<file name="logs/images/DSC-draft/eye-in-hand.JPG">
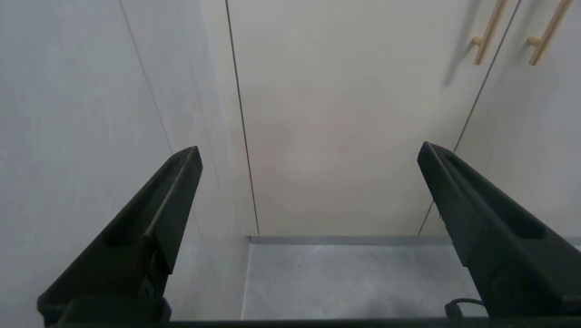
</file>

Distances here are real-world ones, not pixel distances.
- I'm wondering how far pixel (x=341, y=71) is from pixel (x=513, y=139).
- 352 mm
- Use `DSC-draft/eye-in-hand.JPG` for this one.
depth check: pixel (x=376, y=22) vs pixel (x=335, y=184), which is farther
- pixel (x=335, y=184)
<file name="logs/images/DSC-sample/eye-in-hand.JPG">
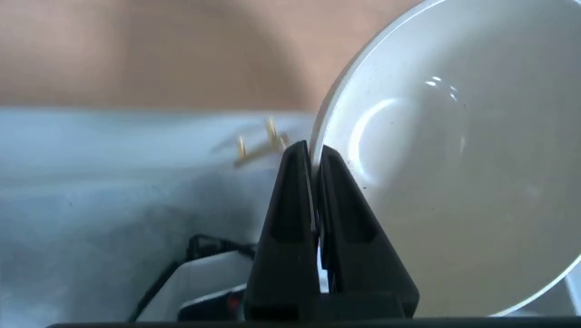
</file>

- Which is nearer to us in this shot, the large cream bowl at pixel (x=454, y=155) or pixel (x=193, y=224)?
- the large cream bowl at pixel (x=454, y=155)
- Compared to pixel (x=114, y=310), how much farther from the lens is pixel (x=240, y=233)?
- 219 mm
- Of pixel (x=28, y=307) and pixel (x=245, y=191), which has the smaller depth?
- pixel (x=28, y=307)
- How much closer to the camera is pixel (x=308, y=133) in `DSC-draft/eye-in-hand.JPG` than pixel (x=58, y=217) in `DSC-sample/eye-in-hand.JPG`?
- 221 mm
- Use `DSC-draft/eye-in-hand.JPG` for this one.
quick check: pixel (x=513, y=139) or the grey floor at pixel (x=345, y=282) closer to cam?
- pixel (x=513, y=139)
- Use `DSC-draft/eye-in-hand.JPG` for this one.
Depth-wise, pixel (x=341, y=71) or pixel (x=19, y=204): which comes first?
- pixel (x=19, y=204)
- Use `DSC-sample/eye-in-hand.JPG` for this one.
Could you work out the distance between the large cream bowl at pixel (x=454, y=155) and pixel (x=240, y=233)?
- 906 mm
